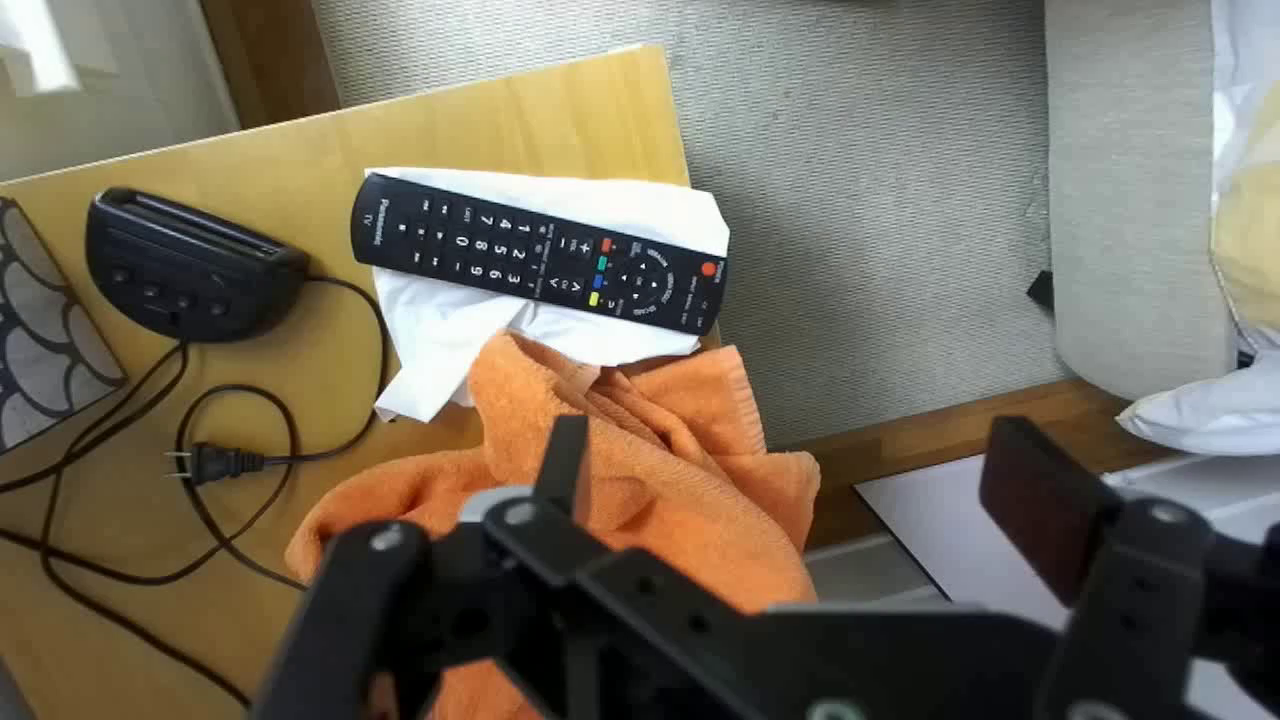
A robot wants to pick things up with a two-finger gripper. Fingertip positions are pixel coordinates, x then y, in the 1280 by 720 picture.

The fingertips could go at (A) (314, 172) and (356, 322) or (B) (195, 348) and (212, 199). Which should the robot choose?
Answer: B

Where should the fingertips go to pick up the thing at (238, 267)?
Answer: [[184, 347], [221, 201]]

